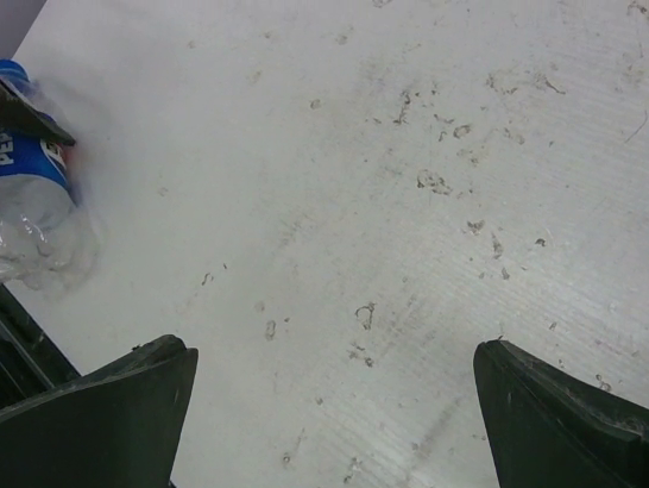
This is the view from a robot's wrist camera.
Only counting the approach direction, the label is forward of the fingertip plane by 9.3 in.
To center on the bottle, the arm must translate left.
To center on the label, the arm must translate left.
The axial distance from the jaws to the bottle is 7.9 in.
